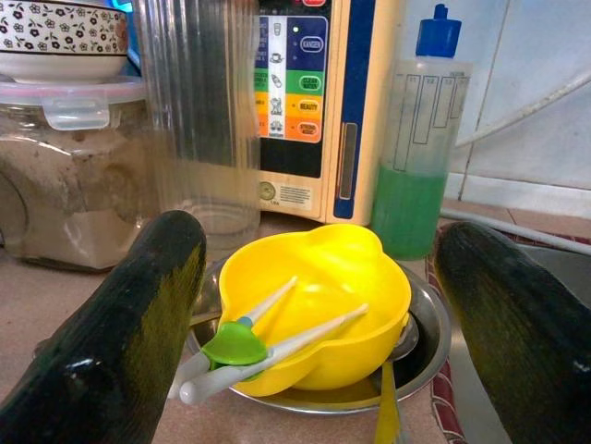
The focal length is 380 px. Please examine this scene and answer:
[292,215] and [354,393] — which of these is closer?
[354,393]

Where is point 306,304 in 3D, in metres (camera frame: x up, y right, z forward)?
(-0.058, 0.006, 0.258)

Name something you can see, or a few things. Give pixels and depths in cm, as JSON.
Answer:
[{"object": "green clip", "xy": [233, 345], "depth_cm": 15.2}]

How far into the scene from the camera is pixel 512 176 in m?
0.465

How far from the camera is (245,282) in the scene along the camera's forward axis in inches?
9.07

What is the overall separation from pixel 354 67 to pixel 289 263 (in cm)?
16.4

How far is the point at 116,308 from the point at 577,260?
473mm

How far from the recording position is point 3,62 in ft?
0.775

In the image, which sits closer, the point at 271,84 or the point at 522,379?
the point at 522,379

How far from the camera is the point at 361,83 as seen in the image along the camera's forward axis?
0.300 meters

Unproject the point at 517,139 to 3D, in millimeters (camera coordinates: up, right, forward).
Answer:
(99, 266, 447)

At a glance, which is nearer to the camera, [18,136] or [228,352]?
[228,352]

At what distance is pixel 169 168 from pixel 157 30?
0.103 metres

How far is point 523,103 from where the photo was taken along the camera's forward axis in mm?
431

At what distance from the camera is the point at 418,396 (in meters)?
0.213

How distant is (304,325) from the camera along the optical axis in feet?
0.809

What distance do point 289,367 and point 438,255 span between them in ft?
0.294

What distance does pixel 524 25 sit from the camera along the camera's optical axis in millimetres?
404
